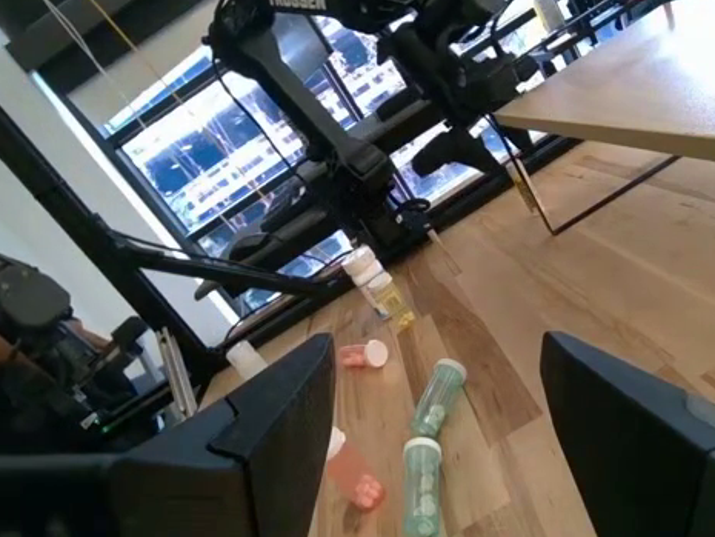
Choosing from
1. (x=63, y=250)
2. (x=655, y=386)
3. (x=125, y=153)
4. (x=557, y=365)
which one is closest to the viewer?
(x=655, y=386)

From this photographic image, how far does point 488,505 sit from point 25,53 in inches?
133.02

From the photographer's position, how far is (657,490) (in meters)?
0.06

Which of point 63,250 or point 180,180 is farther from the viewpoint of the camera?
point 180,180

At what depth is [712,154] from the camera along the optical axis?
0.19 metres

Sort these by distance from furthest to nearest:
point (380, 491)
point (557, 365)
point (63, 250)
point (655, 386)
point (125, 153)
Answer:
point (125, 153)
point (63, 250)
point (380, 491)
point (557, 365)
point (655, 386)

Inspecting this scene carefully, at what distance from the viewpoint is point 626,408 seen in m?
0.07

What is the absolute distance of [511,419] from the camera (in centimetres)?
33.8

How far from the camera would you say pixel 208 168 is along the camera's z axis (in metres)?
3.14

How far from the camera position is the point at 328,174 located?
2.384 ft

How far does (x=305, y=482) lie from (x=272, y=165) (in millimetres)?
3196

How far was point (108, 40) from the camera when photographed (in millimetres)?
2876

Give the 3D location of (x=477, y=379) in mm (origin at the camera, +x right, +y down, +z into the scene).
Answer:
(98, 90, 398)

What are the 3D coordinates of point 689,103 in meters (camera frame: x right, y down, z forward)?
(0.160, -0.080, 0.225)

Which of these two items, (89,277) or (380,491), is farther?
(89,277)

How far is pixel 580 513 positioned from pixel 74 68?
338.4cm

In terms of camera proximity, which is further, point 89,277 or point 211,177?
point 211,177

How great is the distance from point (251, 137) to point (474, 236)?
105.77 inches

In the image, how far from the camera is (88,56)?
2.88m

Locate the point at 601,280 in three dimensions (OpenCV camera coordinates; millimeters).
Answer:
(210, 11, 410)

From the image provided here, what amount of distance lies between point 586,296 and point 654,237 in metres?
0.09

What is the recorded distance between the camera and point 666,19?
1.323 feet

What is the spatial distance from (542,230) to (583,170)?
0.460ft
